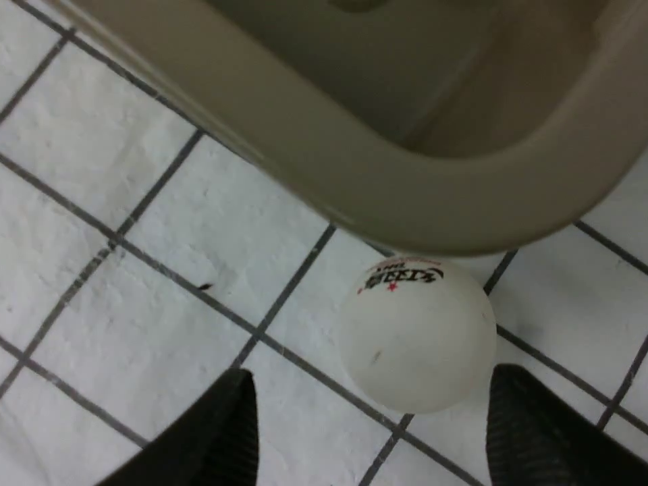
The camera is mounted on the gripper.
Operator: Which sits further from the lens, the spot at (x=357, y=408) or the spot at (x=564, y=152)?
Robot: spot at (x=357, y=408)
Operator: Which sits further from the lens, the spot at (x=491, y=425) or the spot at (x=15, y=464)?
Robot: spot at (x=15, y=464)
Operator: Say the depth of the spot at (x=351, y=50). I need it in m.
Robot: 0.183
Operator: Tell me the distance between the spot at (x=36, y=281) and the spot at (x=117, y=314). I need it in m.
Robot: 0.023
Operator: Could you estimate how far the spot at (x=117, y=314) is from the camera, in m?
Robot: 0.171
